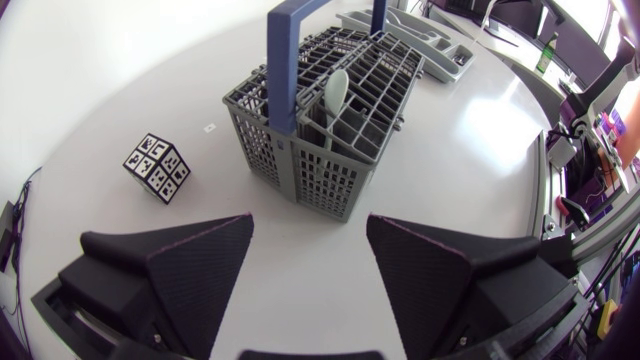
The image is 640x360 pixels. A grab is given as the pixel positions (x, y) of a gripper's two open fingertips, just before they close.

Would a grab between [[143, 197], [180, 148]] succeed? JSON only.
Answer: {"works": true}

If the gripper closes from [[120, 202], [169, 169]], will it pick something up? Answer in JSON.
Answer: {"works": false, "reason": "finger_hits_object"}

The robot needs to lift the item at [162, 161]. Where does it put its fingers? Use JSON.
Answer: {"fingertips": [[134, 188], [184, 152]]}

